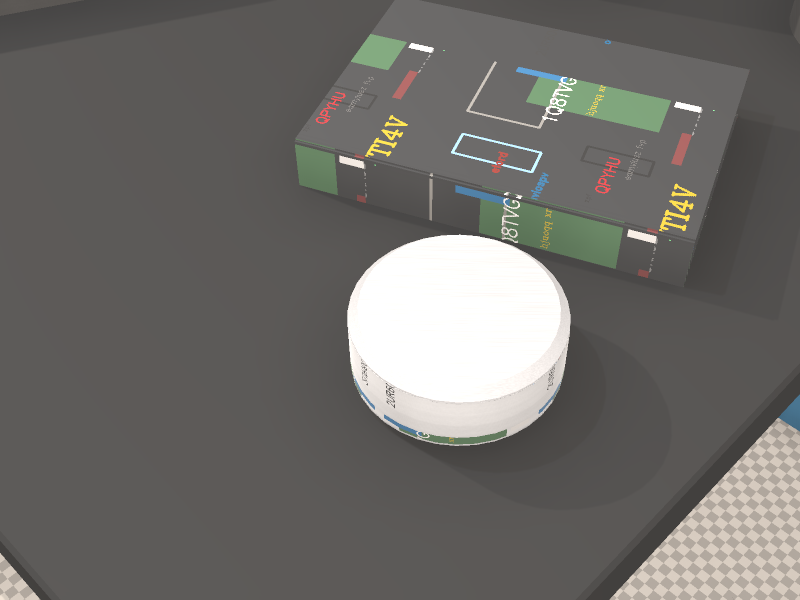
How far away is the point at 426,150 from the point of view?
0.491 metres

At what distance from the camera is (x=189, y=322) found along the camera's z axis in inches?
18.20

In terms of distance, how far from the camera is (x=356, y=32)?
600mm

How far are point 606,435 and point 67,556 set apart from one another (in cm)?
20.2

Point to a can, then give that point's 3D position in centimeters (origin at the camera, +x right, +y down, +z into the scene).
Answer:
[458,339], at (2.2, 1.5, 40.8)

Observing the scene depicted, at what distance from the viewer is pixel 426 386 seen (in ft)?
1.295

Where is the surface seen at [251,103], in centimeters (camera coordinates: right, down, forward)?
(-7.5, -10.0, 56.0)

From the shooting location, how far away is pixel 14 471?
0.414 metres

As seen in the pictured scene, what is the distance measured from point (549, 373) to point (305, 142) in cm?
16.6

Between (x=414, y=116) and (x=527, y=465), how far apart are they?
0.179 metres

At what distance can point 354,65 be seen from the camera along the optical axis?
534 millimetres

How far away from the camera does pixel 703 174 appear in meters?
0.477

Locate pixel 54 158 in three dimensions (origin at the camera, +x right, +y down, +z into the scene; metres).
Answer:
(-0.167, -0.068, 0.534)

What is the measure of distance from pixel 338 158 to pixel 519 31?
125mm

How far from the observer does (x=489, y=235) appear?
19.42 inches

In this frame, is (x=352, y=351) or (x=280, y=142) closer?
(x=352, y=351)

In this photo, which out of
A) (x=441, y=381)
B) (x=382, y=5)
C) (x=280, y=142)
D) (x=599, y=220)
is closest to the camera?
(x=441, y=381)

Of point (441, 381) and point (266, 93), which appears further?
point (266, 93)
